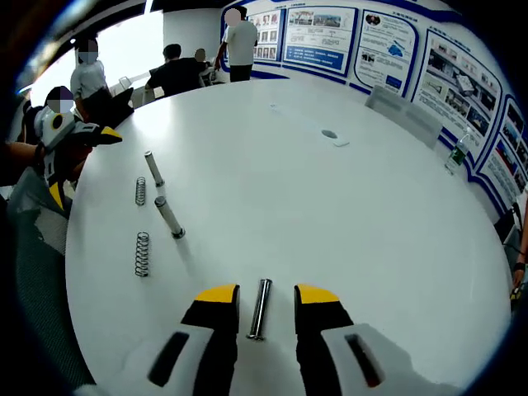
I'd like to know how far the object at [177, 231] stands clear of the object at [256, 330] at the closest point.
9.9 centimetres
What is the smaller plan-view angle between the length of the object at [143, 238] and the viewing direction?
21°
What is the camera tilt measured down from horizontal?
48°
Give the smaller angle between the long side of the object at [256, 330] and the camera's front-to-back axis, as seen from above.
6°
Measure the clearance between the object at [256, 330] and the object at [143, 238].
11.7 centimetres
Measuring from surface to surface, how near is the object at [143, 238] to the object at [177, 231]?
3.4 centimetres
